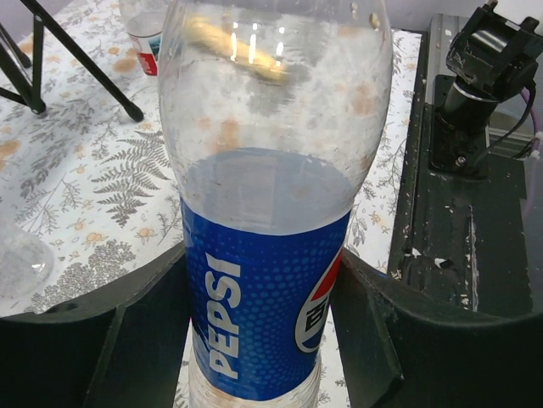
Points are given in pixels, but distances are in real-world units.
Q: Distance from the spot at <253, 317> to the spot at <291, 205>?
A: 40 mm.
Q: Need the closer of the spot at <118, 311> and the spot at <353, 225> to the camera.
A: The spot at <118, 311>.
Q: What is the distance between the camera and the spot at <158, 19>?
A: 447 mm.
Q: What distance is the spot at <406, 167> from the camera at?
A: 429 mm.
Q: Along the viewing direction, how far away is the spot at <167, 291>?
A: 104 mm.
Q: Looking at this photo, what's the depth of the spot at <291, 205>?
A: 80 mm.
